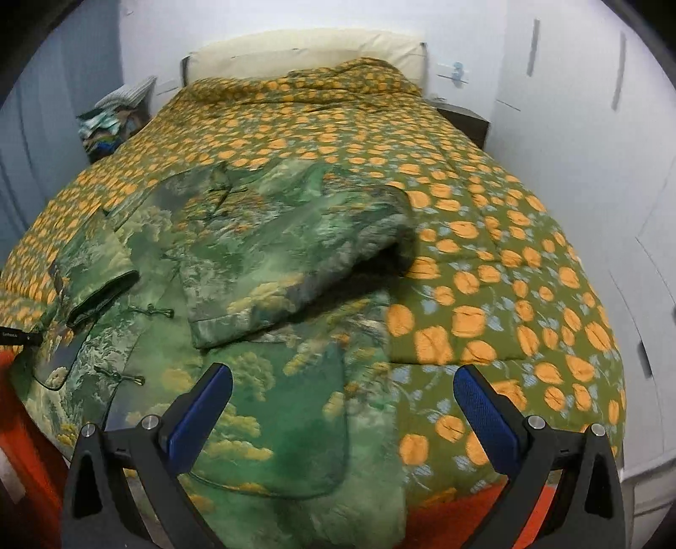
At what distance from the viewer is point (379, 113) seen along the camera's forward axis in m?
0.927

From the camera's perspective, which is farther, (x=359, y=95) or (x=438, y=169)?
(x=359, y=95)

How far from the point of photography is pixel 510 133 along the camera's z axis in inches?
50.52

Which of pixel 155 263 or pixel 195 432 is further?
pixel 155 263

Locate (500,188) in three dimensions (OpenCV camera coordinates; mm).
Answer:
(359, -225, 471)

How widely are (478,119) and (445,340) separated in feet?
5.579

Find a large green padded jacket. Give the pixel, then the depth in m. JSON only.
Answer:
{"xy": [237, 296], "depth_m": 0.243}

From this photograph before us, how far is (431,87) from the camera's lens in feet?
4.533

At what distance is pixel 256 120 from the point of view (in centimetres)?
81.2

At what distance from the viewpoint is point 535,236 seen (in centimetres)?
37.2

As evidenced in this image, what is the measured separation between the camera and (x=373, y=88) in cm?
111.4

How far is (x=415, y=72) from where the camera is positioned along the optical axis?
1.190 meters

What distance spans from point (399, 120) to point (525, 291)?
33.75 inches

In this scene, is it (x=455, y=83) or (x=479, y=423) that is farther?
(x=455, y=83)

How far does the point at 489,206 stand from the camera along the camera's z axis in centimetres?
43.2

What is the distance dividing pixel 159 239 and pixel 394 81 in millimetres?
1465

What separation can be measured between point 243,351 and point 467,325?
249 millimetres

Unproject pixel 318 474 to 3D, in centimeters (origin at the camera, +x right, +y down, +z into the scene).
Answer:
(-1.6, 13.2, 15.0)

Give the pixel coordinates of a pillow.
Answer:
[304, 51]
